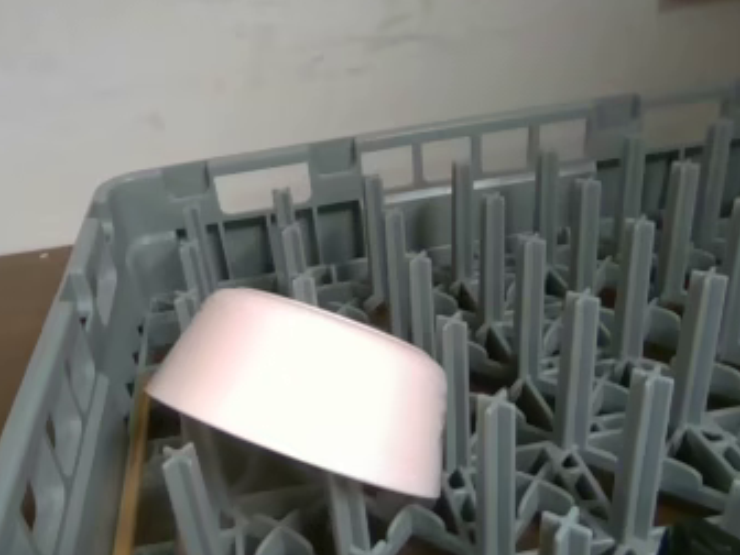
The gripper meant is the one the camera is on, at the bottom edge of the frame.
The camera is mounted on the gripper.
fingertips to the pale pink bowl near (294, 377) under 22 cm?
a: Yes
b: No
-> a: Yes
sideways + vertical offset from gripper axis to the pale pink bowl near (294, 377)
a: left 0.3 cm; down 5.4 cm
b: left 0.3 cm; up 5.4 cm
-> a: left 0.3 cm; down 5.4 cm
